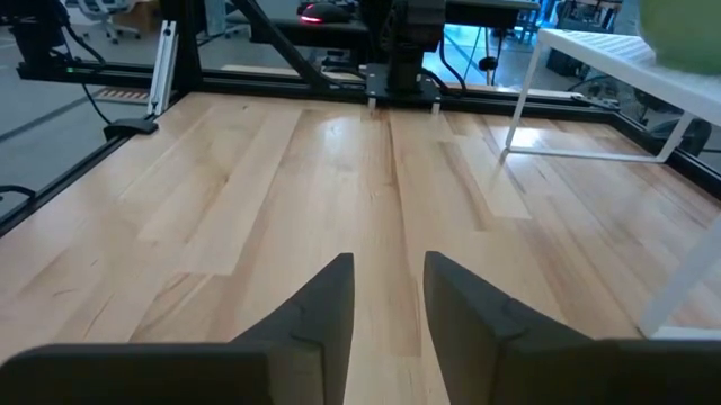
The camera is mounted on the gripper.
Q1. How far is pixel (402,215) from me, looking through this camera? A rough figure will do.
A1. around 36 centimeters

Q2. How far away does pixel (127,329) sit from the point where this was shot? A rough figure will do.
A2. around 23 centimeters

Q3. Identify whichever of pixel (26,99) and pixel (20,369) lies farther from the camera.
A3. pixel (26,99)

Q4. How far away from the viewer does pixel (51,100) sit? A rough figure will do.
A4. around 251 centimeters

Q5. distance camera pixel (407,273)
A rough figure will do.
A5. around 29 centimeters

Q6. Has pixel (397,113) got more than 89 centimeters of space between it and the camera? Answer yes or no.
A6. no

